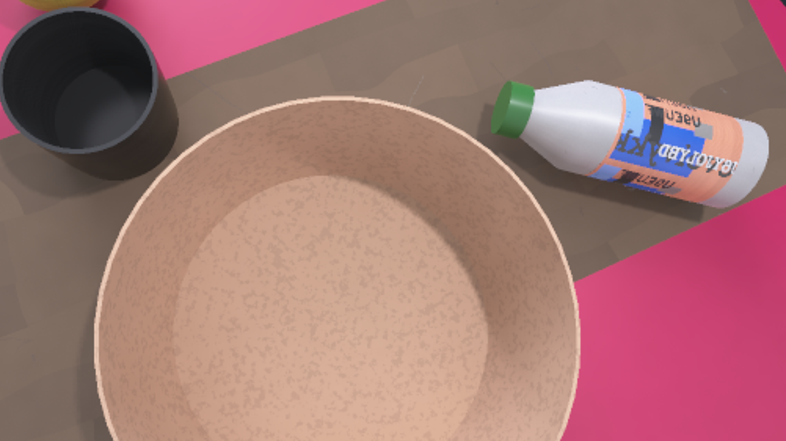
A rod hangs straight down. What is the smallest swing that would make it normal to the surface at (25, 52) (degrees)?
89
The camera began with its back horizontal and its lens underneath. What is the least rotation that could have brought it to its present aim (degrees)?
15
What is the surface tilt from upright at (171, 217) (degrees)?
7
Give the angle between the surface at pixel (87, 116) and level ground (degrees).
0
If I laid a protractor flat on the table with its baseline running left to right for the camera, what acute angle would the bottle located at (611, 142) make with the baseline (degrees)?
12
